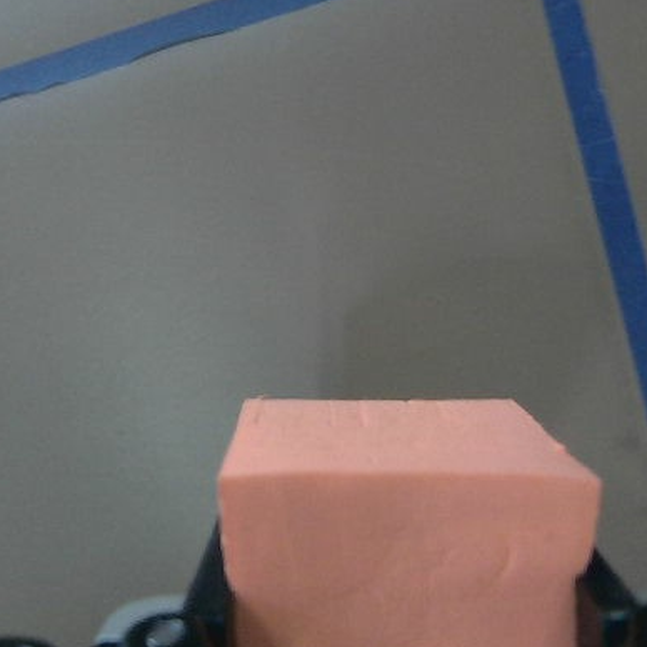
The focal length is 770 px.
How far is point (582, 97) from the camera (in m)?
0.213
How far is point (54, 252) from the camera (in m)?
0.237
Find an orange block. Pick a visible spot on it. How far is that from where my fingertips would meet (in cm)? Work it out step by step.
Where the fingertips would meet: pixel (391, 548), depth ≈ 16.0 cm
Orange block: pixel (402, 532), depth ≈ 12.7 cm
Forward = object depth − fingertip depth = 12.7 − 16.0 = -3.3 cm
Right of the fingertips ≈ -0.1 cm
Down from the fingertips ≈ -1.4 cm
Total distance = √(forward² + right² + down²) = √((-3.3)² + (-0.1)² + (-1.4)²) = 3.6 cm
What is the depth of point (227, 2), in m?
0.225
